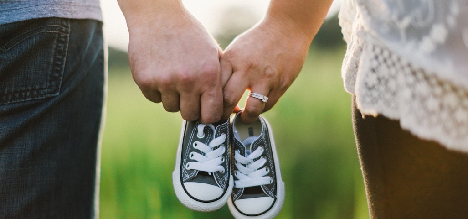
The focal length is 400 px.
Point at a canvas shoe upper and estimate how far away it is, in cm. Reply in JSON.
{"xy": [203, 165], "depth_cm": 42.2}
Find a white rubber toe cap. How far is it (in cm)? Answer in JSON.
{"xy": [203, 190], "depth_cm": 40.5}
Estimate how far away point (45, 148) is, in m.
0.42
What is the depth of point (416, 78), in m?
0.24
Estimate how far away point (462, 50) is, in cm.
22.4
